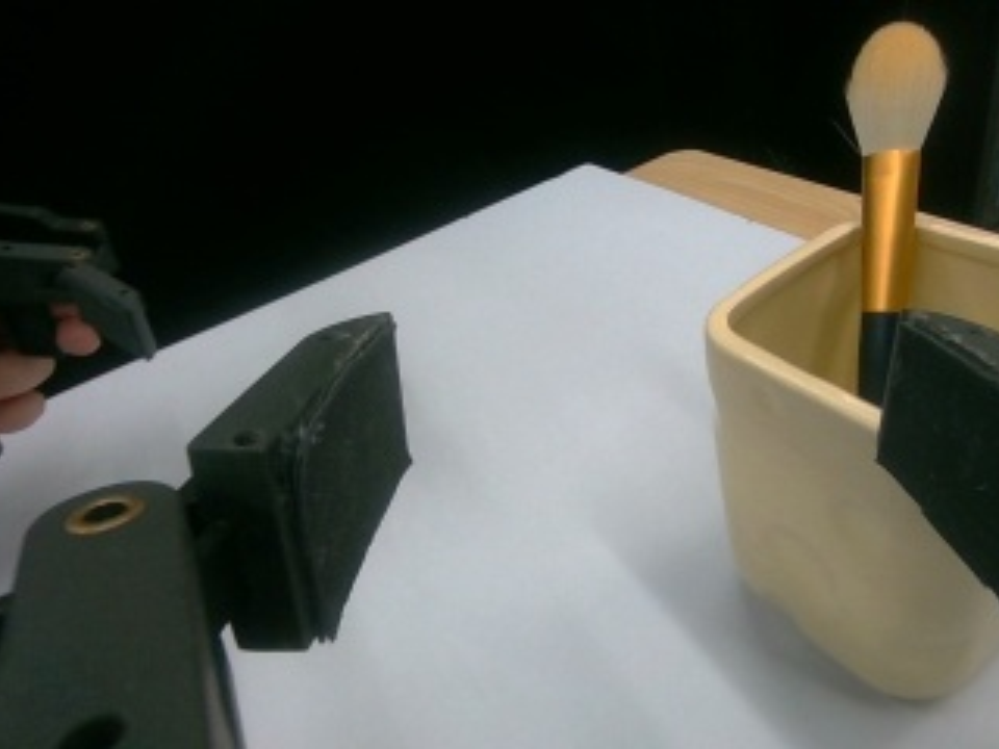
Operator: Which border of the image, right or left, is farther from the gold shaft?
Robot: left
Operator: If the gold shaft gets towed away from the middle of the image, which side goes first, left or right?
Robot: right
